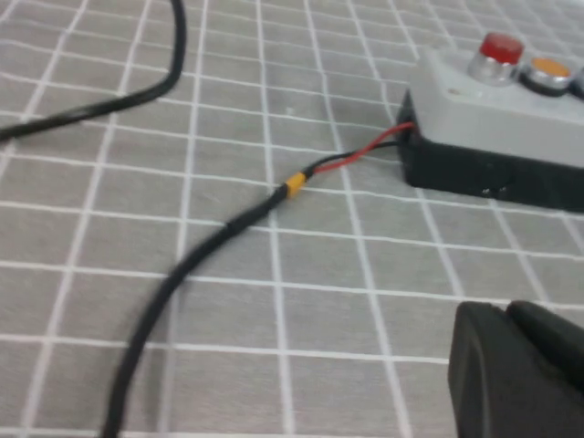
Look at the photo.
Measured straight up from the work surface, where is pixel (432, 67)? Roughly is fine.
Its height is 0.06 m.

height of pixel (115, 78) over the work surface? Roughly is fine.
It's 0.00 m up.

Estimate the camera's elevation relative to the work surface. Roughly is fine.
It's 0.20 m up.

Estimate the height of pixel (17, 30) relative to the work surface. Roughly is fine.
It's 0.00 m up.

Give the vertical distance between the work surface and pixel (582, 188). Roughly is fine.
Its height is 0.02 m.

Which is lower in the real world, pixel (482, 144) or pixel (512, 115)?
It's pixel (482, 144).

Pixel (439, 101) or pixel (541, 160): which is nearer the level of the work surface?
Pixel (541, 160) is lower.

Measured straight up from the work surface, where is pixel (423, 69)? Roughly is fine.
It's 0.06 m up.

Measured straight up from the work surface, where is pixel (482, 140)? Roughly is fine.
It's 0.04 m up.

